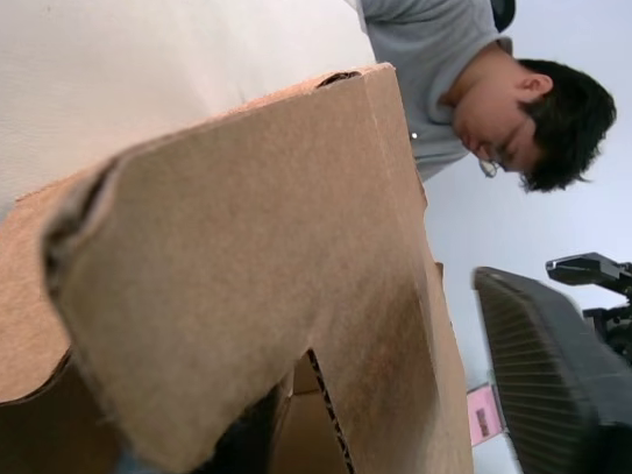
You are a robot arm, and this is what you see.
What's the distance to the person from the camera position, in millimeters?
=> 863 millimeters
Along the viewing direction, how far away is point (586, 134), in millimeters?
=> 812 millimeters
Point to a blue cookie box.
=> blue cookie box not found
